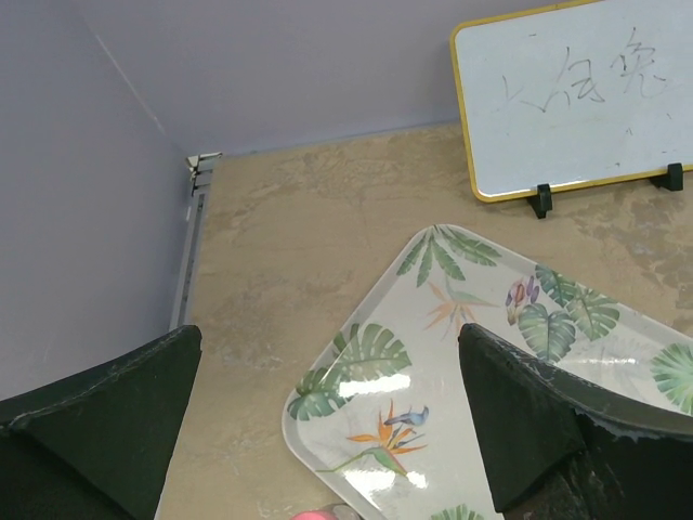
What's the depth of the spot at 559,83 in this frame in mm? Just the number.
485
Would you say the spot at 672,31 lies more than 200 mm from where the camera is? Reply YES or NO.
YES.
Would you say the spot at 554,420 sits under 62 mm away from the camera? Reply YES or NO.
NO.
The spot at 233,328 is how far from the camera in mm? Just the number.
499
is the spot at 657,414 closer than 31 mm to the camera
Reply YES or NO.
NO.
